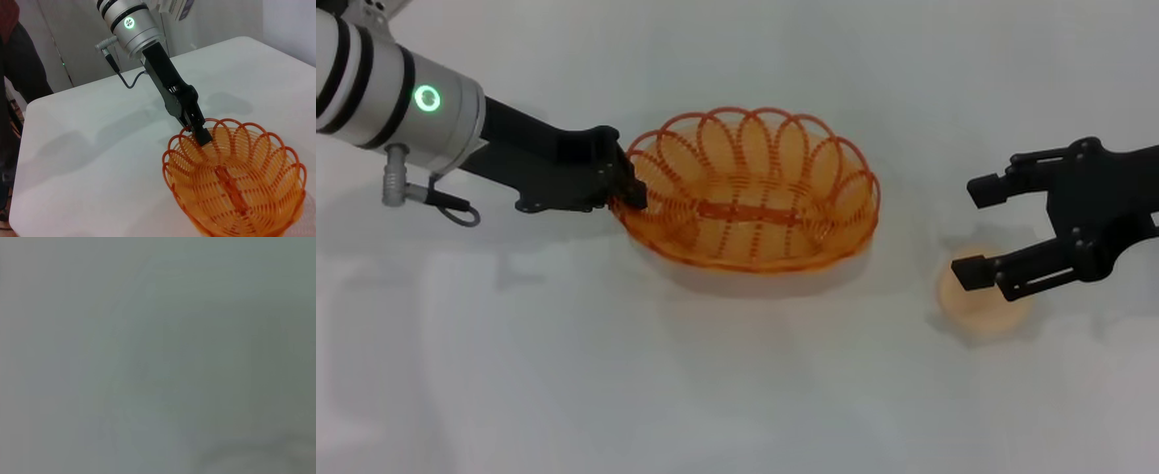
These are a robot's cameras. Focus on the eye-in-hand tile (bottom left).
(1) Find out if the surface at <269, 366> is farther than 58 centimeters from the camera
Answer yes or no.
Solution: no
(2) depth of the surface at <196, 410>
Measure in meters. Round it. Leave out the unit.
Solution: 0.22
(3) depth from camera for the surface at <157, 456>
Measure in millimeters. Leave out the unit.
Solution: 208
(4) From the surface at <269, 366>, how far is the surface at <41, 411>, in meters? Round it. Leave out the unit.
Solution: 0.08
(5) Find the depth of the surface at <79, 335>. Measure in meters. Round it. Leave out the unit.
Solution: 0.20
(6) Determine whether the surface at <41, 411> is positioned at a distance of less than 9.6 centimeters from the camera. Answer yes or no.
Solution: no
